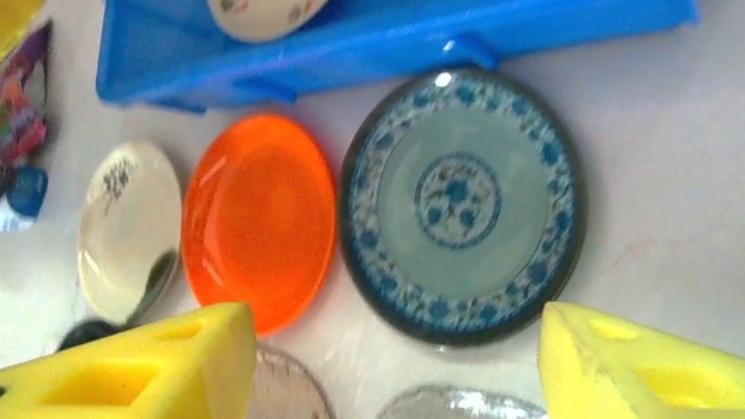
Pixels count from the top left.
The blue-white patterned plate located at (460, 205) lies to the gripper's right.
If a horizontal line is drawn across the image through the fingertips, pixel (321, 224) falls above it.
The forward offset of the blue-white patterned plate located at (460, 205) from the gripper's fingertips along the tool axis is 189 mm.
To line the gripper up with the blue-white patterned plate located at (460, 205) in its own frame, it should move 36 mm to the right and 102 mm down.
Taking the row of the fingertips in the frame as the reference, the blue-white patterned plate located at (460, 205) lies above it.
